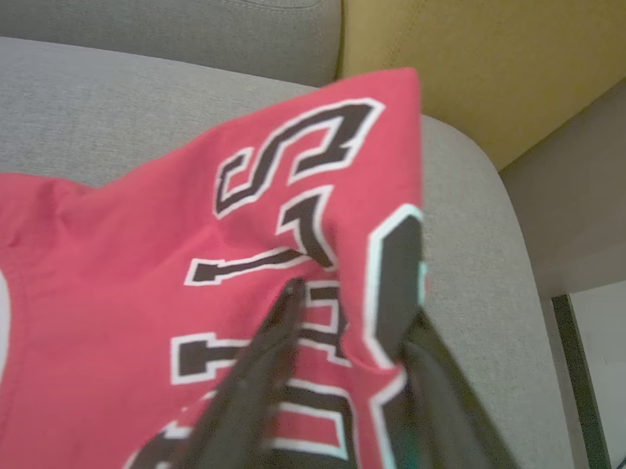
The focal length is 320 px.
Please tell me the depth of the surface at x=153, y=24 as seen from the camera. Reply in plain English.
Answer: Roughly 368 mm from the viewpoint.
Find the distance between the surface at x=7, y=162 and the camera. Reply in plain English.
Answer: Its depth is about 192 mm.
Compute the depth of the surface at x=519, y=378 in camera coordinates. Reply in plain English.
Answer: Roughly 208 mm from the viewpoint.
